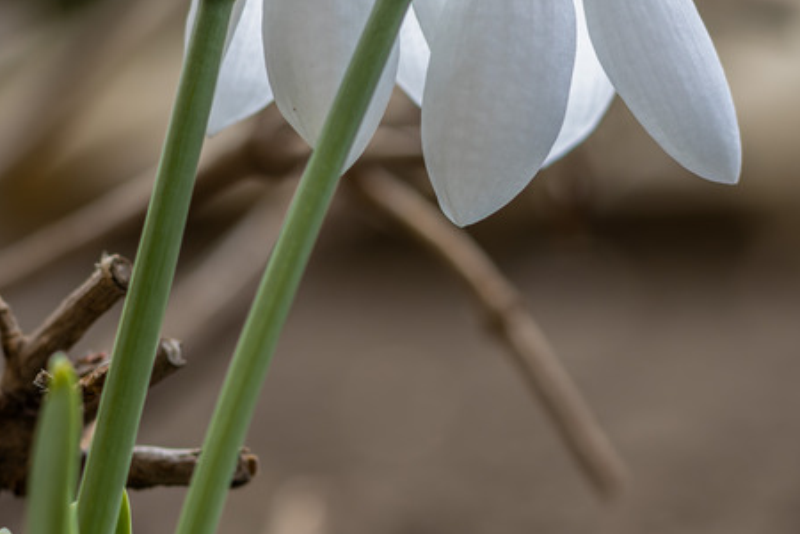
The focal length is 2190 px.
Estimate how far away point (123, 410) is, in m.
0.128
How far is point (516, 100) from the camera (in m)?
0.131
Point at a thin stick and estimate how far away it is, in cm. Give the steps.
Pixel: (502, 321)
Opposite edges: (384, 171), (623, 485)
Size in the image = √((623 - 384)² + (485 - 171)²) = 395 px
Actual size ≈ 3.9 cm
Distance from the camera = focal length × actual size / size in the image = 2190 × 3.9 / 395 = 21.6 cm
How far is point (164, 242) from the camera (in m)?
0.127
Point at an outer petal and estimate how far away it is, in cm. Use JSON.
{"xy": [500, 59], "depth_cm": 13.1}
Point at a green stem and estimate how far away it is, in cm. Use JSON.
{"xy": [269, 328], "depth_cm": 12.6}
